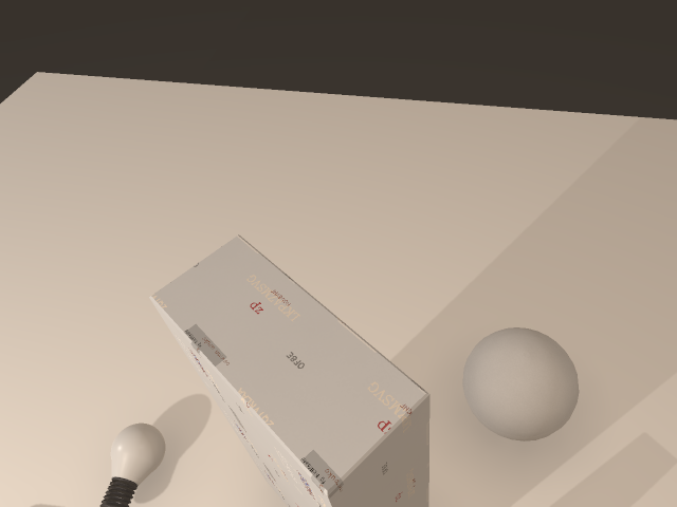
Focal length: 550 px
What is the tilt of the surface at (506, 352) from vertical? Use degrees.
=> 69 degrees
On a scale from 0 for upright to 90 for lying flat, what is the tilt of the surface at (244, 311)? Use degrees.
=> 90 degrees
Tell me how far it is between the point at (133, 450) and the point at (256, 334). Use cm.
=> 20.6 centimeters
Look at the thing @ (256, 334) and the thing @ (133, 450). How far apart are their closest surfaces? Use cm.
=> 6.7 centimeters
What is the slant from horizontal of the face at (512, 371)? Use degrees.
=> 22 degrees
